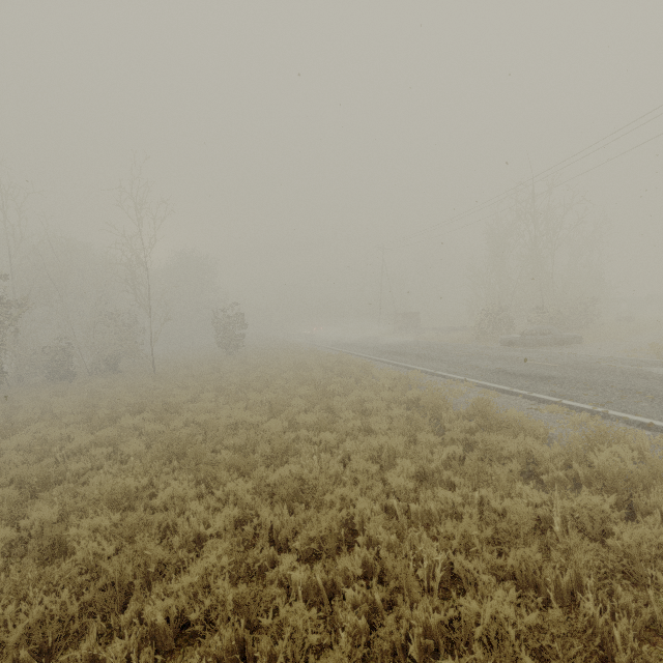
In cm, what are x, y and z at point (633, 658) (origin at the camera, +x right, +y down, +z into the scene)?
(262, 283, 288)

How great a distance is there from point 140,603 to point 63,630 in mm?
722

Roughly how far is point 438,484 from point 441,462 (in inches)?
34.3

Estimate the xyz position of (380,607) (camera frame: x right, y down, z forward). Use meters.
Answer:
(0.51, 2.87, 3.45)

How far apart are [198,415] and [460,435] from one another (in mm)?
8074

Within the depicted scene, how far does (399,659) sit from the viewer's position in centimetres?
316

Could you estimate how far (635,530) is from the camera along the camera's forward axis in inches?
142

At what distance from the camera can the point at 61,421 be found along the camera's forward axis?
468 inches

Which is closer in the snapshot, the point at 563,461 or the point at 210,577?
the point at 210,577

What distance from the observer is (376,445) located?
6949mm

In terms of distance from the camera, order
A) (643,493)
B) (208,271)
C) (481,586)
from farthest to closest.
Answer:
(208,271) > (643,493) > (481,586)

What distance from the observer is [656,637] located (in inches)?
124

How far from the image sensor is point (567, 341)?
19.3m

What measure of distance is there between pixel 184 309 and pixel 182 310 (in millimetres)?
2069

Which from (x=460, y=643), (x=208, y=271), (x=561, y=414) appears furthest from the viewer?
(x=208, y=271)

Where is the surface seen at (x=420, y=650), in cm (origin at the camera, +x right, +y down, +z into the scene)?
(83, 297, 309)

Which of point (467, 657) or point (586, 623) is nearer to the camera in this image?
point (467, 657)

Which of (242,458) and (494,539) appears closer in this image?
(494,539)

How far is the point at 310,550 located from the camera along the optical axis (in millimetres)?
4582

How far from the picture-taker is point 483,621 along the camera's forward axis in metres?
3.00

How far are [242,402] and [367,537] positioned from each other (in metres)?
8.60

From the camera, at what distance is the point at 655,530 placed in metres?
3.60

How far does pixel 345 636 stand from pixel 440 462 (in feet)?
12.2
